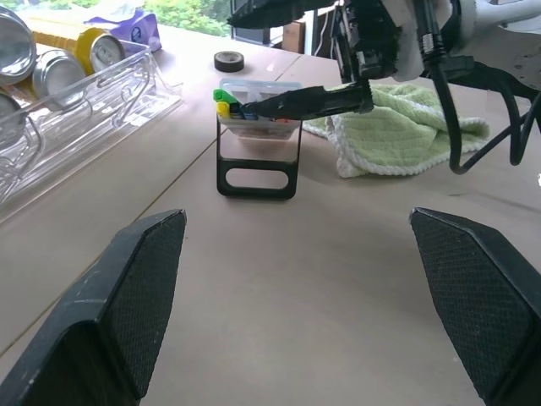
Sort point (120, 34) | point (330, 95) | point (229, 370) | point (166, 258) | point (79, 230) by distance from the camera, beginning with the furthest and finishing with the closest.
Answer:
1. point (120, 34)
2. point (79, 230)
3. point (330, 95)
4. point (229, 370)
5. point (166, 258)

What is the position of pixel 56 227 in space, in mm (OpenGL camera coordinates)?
(-190, -22, -292)

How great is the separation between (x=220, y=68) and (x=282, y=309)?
43.4 cm

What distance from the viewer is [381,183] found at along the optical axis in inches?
14.29

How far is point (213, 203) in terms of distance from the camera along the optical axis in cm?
32.6

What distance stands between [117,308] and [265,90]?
246mm

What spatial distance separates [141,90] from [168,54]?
0.700ft

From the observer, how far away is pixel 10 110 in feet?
0.90

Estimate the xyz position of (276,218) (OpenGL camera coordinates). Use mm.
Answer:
(6, -14, -314)

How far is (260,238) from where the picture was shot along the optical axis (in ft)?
0.97

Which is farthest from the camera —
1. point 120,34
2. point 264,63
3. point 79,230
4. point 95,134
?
point 264,63

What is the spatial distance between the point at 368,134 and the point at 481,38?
0.459 feet

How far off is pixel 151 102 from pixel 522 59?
0.39 metres

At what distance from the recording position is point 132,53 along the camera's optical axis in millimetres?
398

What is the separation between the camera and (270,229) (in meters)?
0.30

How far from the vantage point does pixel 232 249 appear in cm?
28.3

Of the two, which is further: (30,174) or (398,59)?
(30,174)

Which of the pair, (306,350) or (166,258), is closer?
(166,258)

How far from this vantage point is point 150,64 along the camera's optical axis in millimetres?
407

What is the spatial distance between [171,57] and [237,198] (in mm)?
376

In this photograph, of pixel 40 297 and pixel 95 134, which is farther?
pixel 95 134

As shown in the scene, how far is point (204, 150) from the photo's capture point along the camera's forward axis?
1.279 feet

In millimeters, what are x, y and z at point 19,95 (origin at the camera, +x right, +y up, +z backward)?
(-217, 94, -284)
